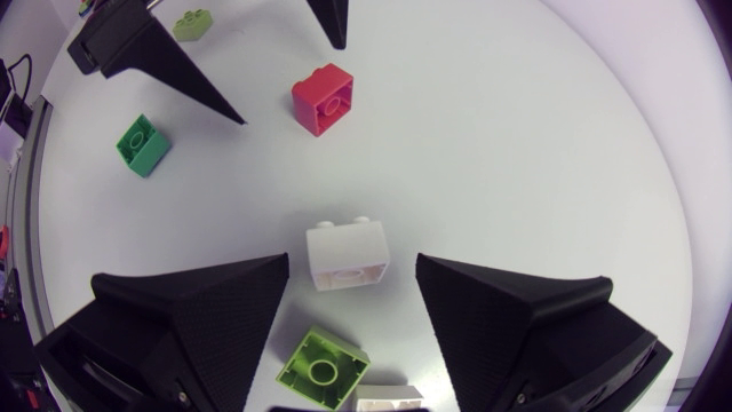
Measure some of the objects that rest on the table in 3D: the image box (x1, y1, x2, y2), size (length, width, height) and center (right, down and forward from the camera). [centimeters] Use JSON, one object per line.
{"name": "white toy brick", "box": [307, 216, 389, 291], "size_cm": [3.0, 2.7, 3.8], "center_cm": [-0.9, 2.3, 11.7]}
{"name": "red toy brick", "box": [292, 63, 353, 136], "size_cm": [3.4, 2.4, 3.0], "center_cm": [-2.6, -6.0, 14.5]}

